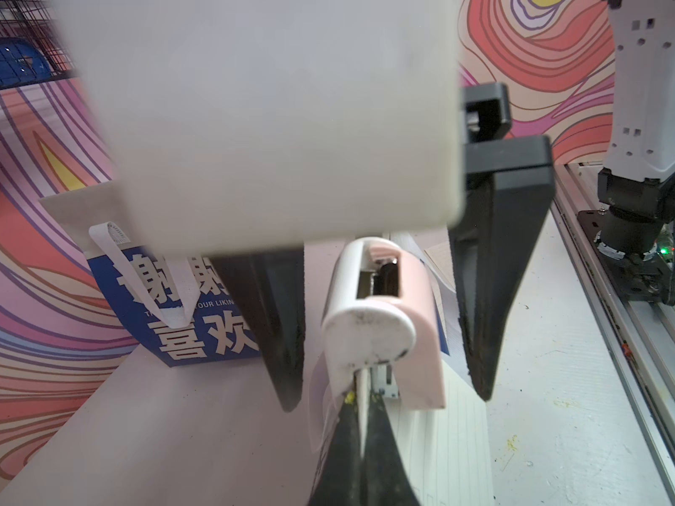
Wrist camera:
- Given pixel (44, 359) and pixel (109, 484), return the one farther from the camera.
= pixel (44, 359)
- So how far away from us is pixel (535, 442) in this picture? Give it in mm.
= 269
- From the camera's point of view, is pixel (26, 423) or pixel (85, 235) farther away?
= pixel (26, 423)
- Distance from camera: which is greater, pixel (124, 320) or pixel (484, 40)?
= pixel (484, 40)
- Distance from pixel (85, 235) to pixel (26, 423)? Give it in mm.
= 285
